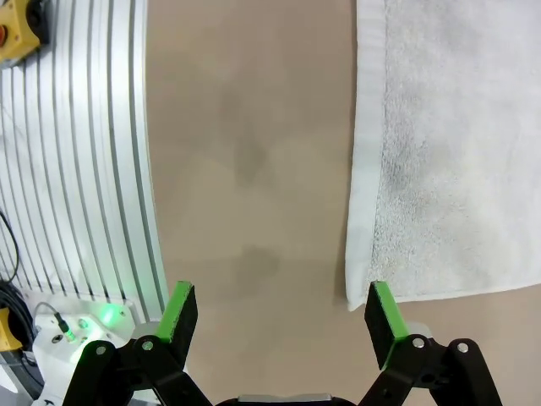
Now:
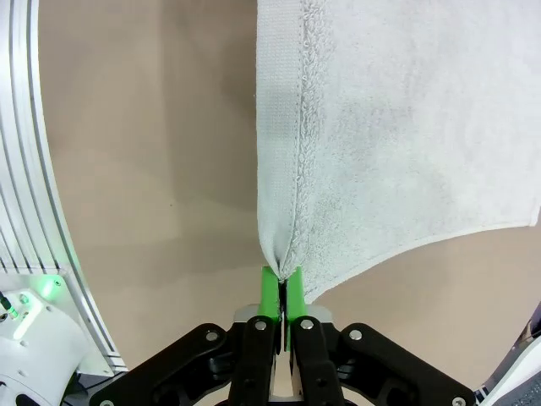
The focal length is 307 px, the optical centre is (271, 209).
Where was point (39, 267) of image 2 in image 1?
[103, 296]
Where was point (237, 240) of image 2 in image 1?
[335, 297]
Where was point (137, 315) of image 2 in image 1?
[221, 359]
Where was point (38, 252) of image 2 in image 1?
[104, 281]
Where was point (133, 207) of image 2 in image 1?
[239, 262]
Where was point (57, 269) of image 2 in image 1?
[123, 299]
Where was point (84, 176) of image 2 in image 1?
[190, 228]
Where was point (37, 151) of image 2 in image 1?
[114, 185]
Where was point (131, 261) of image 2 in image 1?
[227, 310]
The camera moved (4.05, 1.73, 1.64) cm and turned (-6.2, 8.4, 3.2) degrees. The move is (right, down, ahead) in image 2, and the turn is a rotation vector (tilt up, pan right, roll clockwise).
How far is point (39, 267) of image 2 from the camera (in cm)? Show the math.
In image 1: (103, 296)
Lens distortion: too large to triangulate
Depth ≈ 35.1 cm
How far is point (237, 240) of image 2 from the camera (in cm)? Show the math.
In image 1: (335, 297)
Lens distortion: small
Corrected for the turn = (335, 297) rotated by (6.2, -8.4, -3.2) degrees = (292, 258)
Disparity in x = 292 - 237 = 55 px
Pixels from centre = 292 - 271 = 21 px
Depth = (focal length * move right - pixels from centre * move ahead) / disparity = (307 * 4.05 - 21 * 1.64) / 55 = (1243.35 - 34.44) / 55 = 1208.91 / 55 = 22.0 cm
